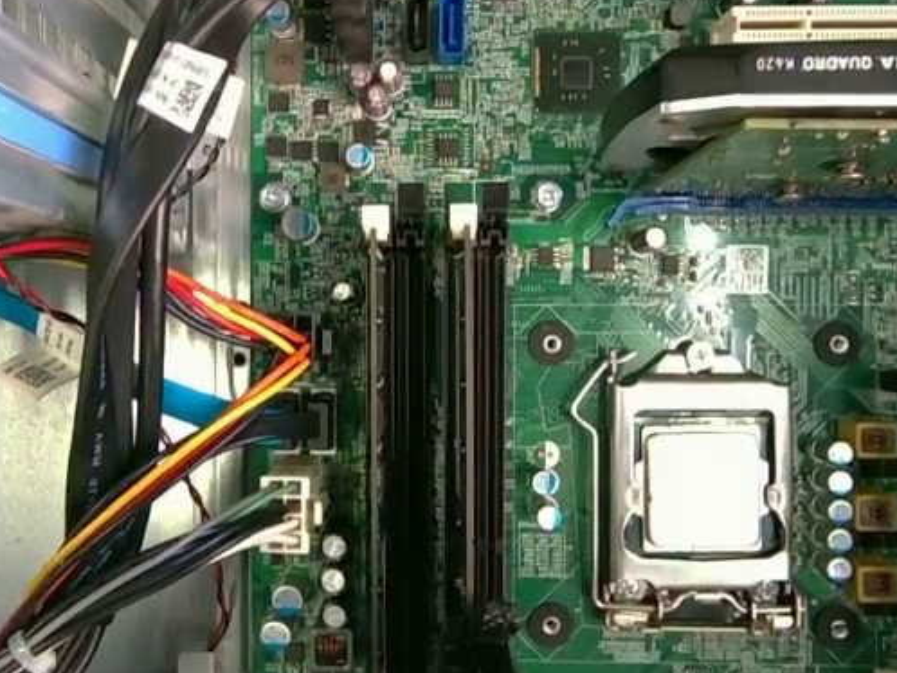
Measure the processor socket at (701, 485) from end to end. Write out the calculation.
True span ≈ 7.2 cm
Edge pixels: (696, 626), (707, 353)
Span in the image = √((707 − 696)² + (626 − 353)²) = 273 px
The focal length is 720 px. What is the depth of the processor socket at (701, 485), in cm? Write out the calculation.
Depth = focal length × true span ÷ span in the image = 720 × 7.2 ÷ 273 = 19.0 cm
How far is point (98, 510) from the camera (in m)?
0.139
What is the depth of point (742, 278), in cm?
18.6
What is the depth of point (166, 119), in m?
0.120
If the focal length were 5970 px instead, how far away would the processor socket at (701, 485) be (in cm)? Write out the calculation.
Depth = focal length × true span ÷ span in the image = 5970 × 7.2 ÷ 273 = 157.5 cm
